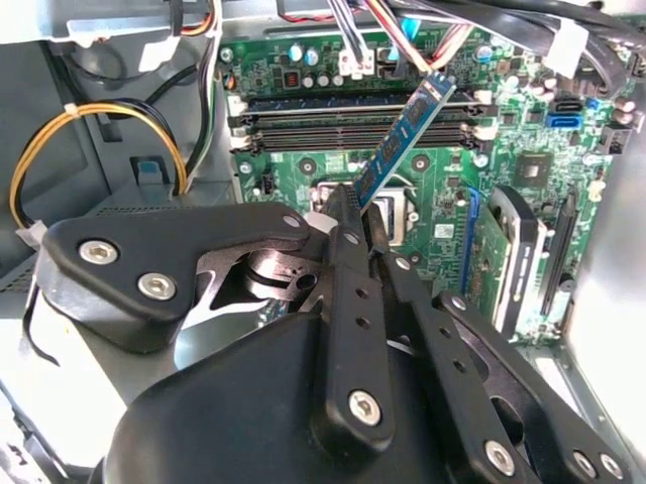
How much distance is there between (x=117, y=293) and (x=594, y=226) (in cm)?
30.7

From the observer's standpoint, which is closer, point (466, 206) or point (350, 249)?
point (350, 249)

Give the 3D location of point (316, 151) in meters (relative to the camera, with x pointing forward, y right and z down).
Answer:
(0.264, -0.003, -0.057)

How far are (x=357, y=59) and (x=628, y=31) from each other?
11.8 centimetres

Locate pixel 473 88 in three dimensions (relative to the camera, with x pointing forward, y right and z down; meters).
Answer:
(0.237, 0.091, -0.090)

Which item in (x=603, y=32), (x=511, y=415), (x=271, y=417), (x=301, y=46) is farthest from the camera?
(x=301, y=46)

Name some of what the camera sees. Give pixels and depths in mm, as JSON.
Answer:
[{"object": "ram", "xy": [404, 136], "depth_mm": 158}, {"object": "expansion card", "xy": [515, 262], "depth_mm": 214}]

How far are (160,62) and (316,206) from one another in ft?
0.45

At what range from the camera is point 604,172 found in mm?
253

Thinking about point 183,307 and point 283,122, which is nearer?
point 183,307

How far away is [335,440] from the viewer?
2.43 inches

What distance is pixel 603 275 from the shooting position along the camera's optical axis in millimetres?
271

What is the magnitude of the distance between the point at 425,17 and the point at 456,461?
18.1cm

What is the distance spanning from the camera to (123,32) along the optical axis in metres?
0.14

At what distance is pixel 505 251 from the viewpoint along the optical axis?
0.698 ft

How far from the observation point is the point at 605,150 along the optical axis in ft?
0.78

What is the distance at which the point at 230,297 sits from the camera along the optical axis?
110 mm

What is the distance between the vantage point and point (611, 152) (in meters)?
0.24
